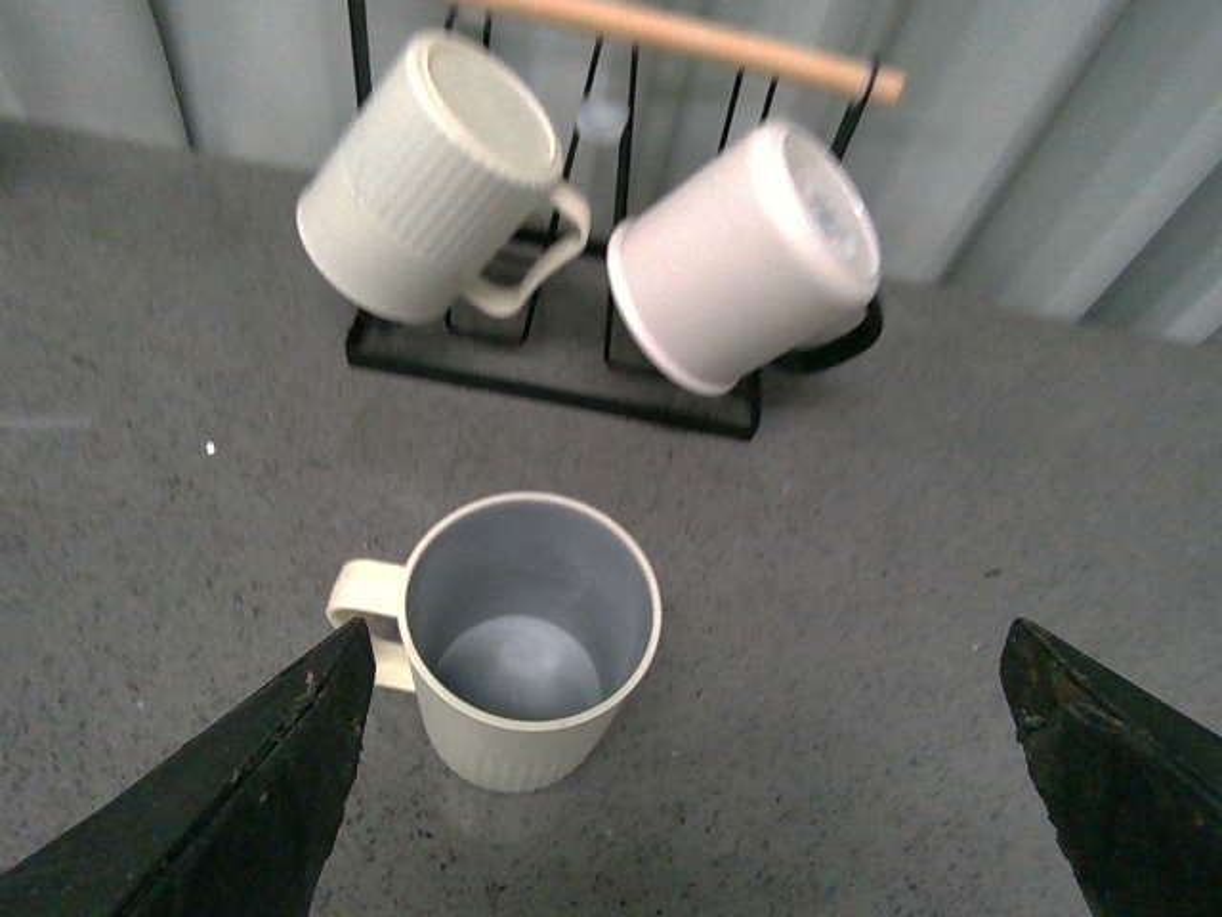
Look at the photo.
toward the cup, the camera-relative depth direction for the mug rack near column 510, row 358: closer
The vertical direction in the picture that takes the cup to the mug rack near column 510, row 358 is down.
